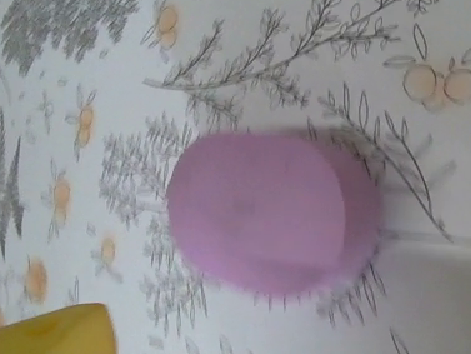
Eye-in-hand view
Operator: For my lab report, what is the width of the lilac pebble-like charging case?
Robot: about 3.9 centimeters
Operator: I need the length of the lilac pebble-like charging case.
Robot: about 6.0 centimeters
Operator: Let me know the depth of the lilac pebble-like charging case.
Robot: about 11.5 centimeters
